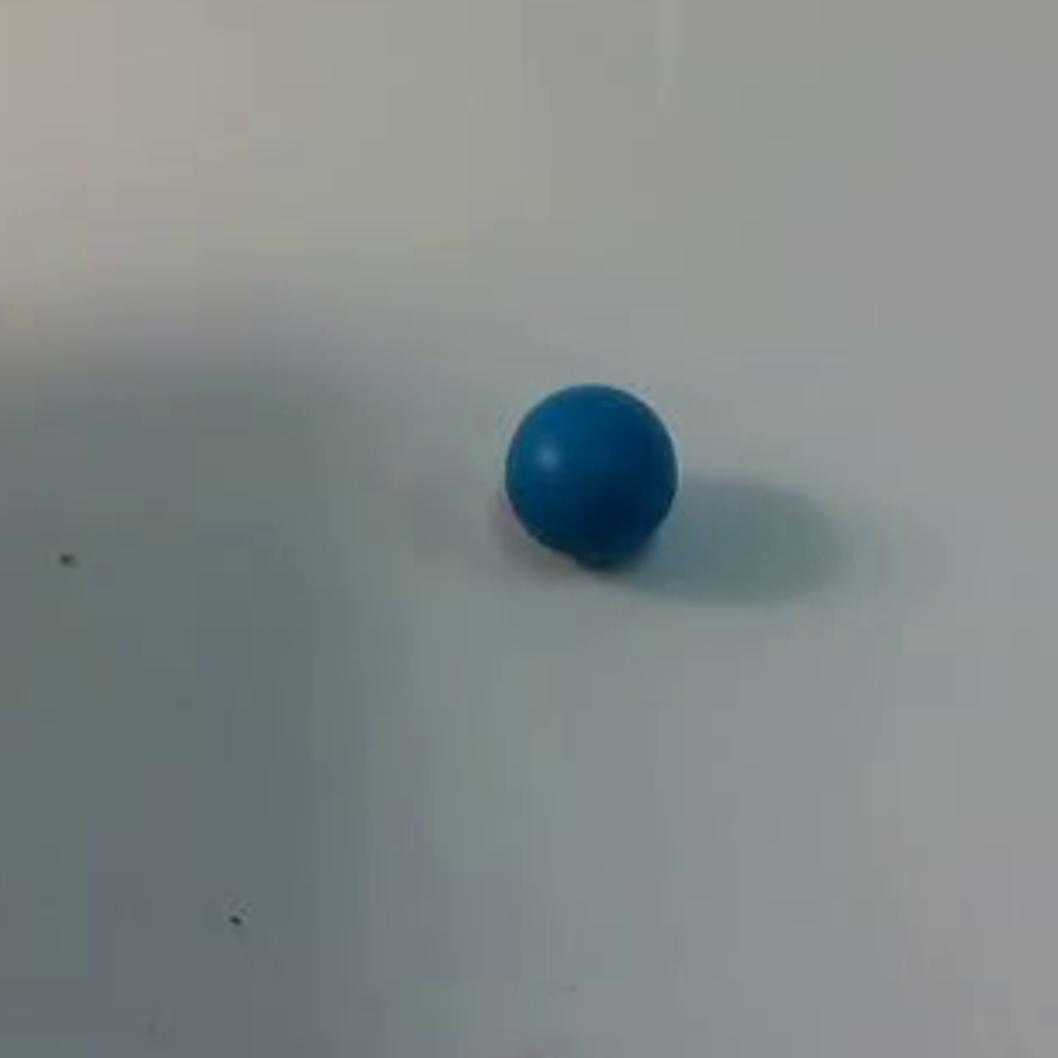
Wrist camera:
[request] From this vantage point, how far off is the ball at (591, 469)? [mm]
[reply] 496
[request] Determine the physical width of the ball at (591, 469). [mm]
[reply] 43
